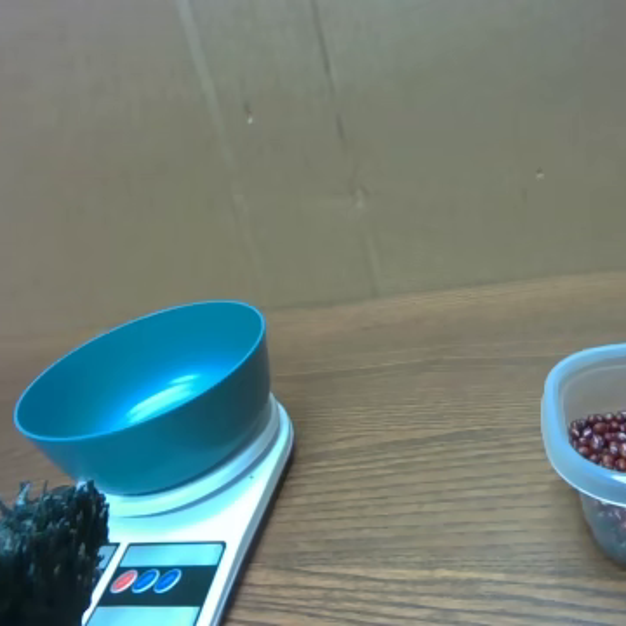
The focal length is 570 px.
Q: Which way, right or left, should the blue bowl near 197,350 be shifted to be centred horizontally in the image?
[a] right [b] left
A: a
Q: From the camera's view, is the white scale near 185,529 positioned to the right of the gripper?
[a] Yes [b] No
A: b
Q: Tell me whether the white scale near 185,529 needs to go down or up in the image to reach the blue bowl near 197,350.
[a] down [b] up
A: b
